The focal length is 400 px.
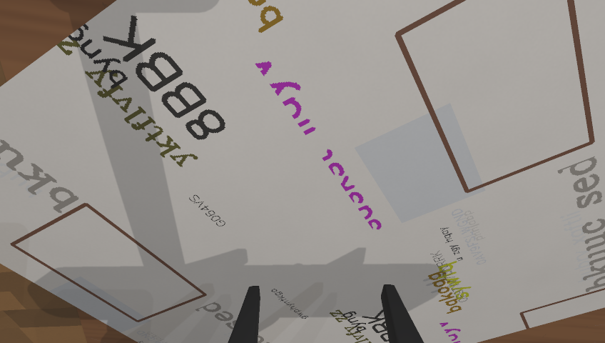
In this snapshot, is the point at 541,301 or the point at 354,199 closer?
the point at 354,199

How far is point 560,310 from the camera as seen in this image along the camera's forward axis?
0.186 metres

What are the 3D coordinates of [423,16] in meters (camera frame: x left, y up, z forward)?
(-0.030, 0.038, 0.099)

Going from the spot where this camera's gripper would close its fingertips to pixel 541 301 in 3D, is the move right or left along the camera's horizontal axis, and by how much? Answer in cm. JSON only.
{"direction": "right", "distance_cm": 10.0}

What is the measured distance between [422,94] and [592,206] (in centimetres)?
8.2

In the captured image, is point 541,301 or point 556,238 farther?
point 541,301

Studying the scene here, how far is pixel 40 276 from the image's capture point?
16.1 centimetres

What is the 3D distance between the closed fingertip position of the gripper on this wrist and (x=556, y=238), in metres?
0.092

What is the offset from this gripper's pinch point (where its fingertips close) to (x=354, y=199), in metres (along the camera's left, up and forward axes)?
(-0.012, 0.031, 0.000)

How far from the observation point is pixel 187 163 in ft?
0.414

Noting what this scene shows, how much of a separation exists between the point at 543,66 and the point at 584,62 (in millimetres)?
11

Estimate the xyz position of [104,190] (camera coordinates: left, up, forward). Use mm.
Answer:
(65, -6, 133)

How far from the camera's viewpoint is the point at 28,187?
131 millimetres

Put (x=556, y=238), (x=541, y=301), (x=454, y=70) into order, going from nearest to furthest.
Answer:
(x=454, y=70) < (x=556, y=238) < (x=541, y=301)

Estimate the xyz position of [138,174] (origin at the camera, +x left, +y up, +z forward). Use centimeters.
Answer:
(5.2, -0.1, 12.9)

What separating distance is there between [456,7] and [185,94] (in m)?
0.073

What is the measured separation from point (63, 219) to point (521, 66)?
6.00 inches

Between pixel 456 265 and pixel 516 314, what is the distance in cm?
5.3

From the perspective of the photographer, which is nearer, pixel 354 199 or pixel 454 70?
pixel 454 70

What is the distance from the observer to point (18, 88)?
0.109 meters

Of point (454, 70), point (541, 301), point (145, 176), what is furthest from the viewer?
point (541, 301)

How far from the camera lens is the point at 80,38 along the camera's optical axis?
3.96 inches

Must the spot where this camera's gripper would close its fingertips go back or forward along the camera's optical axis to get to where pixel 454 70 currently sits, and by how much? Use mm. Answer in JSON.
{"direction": "back", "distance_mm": 30}

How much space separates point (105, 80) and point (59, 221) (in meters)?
0.063

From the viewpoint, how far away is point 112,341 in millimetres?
195

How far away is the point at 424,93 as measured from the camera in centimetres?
11.2

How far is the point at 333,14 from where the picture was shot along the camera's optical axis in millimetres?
98
